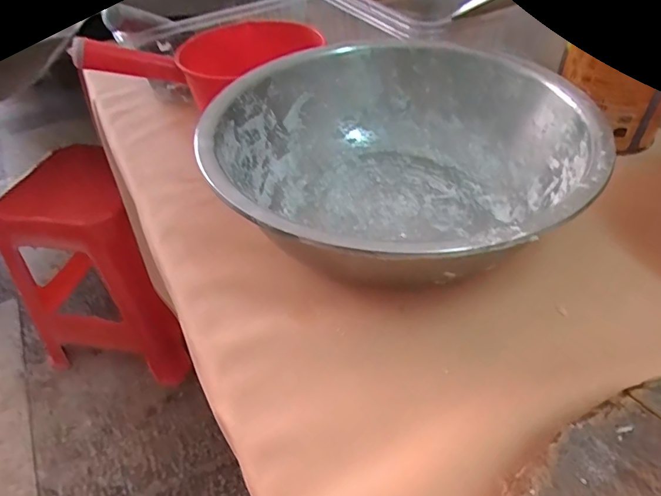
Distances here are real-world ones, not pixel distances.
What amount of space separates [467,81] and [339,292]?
298mm

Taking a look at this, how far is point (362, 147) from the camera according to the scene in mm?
561

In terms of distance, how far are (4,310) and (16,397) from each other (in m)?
0.314

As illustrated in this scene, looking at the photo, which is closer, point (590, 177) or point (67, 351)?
point (590, 177)

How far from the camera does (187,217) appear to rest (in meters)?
0.473

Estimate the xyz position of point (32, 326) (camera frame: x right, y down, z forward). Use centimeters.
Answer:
(-82.1, 21.6, 128.3)

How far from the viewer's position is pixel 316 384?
1.136 ft

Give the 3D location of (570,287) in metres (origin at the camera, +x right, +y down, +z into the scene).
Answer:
(0.202, 0.033, 0.393)

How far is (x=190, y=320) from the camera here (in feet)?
1.308

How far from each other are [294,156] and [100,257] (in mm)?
651

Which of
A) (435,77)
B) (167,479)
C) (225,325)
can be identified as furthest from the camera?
(167,479)

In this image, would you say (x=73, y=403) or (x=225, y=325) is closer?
(x=225, y=325)

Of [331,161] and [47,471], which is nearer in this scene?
[331,161]

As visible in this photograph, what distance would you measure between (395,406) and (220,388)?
13.0 centimetres

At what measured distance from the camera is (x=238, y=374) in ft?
1.164

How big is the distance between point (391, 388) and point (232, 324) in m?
0.142

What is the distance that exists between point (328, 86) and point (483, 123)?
181 mm

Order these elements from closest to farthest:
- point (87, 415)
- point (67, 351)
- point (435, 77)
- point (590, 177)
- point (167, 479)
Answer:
point (590, 177) < point (435, 77) < point (167, 479) < point (87, 415) < point (67, 351)

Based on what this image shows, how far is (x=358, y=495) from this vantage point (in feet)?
0.928

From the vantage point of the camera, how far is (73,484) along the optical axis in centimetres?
98.4

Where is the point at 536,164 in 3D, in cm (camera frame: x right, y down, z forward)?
(20.4, -8.3, 46.2)

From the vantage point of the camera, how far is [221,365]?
0.361 meters

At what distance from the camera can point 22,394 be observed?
112.4 cm
